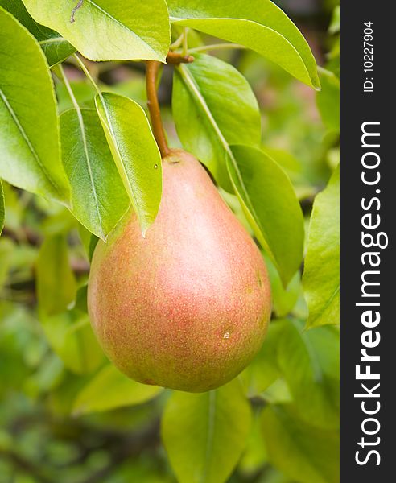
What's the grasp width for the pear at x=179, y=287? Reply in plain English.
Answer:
The span of the pear at x=179, y=287 from edge to edge is 65 millimeters.
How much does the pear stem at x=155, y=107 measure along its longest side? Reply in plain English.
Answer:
The estimated length of the pear stem at x=155, y=107 is 39 millimeters.
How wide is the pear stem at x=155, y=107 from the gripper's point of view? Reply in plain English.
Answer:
Side to side, the width of the pear stem at x=155, y=107 is about 4 millimeters.
